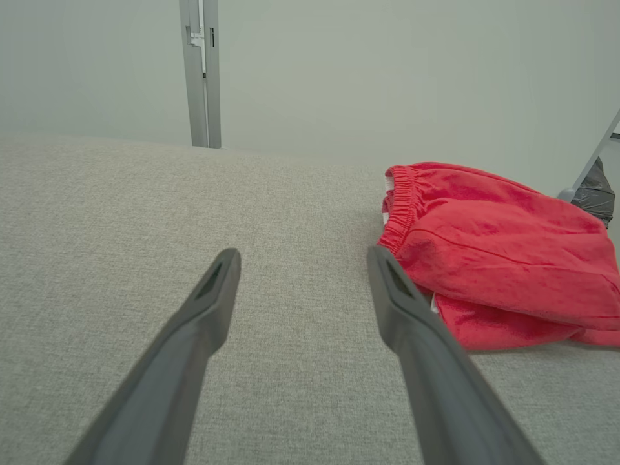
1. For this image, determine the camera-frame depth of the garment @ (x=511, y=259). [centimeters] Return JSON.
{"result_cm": 22.6}
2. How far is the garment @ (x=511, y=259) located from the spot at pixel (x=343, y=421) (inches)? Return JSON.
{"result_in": 6.1}
